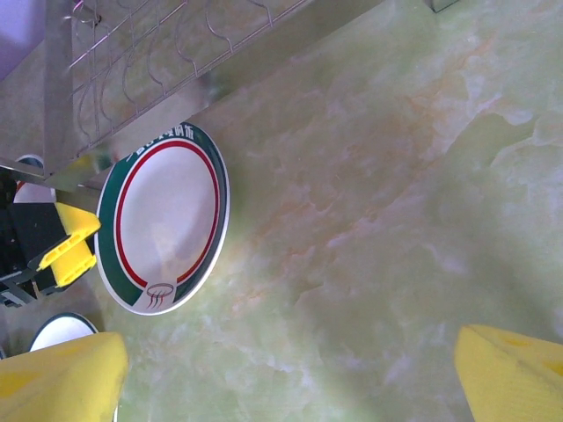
[request] The plate at <163, 207> would end up on which side, left or right, if the picture were turned through 180°?
[reply] right
[request] In a left-to-right mirrored copy of this picture, which half holds the part of the plate at <163, 207>: right or left?
[reply] right
